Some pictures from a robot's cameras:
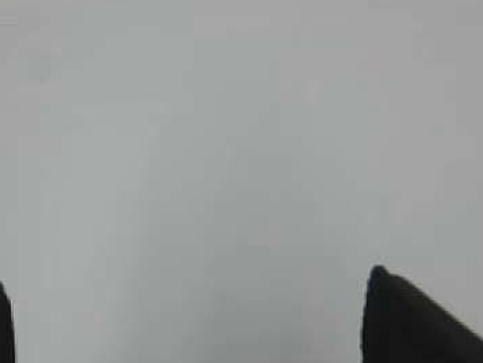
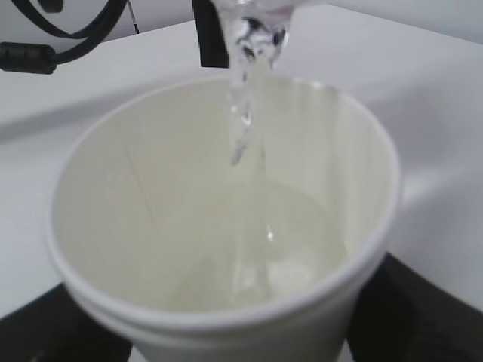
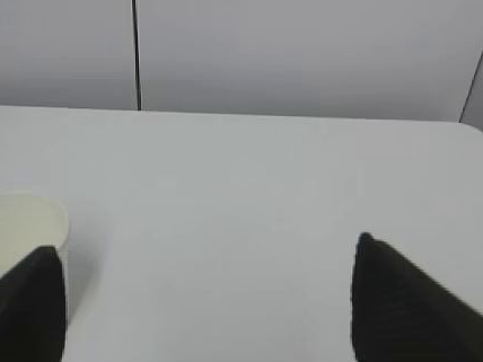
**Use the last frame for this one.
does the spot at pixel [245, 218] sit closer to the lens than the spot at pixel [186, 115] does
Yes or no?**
Yes.

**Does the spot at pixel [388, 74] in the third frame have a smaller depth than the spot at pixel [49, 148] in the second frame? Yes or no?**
No.

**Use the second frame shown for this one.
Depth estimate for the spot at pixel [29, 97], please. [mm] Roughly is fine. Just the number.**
519

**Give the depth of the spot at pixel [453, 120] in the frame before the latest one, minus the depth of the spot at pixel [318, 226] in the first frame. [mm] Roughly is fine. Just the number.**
-83

